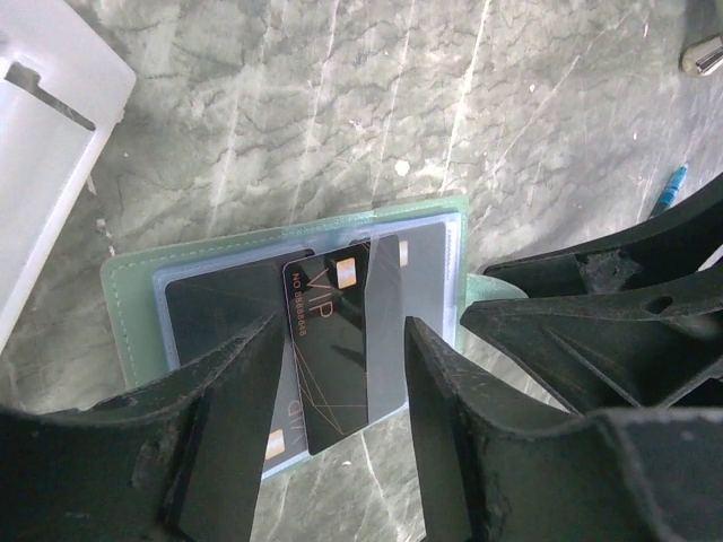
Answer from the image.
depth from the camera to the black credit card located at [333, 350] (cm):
18.4
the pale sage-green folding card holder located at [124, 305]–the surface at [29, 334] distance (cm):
2.5
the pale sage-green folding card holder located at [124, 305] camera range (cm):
13.6
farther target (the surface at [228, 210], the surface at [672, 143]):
surface at [672, 143]
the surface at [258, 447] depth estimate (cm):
11.2
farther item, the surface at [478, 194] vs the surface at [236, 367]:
surface at [478, 194]
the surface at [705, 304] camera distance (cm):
13.9
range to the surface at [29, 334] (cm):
12.3
